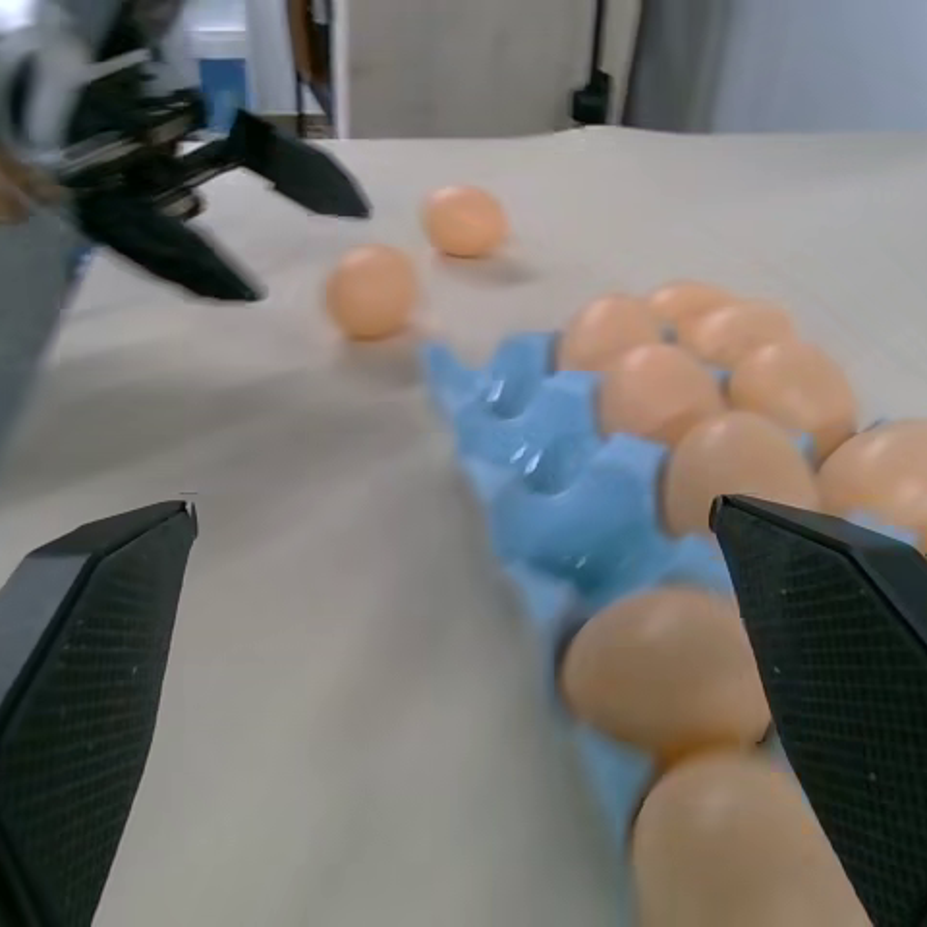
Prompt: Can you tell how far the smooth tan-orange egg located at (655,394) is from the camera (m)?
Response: roughly 0.240 m

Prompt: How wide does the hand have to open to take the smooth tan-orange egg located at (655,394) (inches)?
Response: roughly 1.5 in

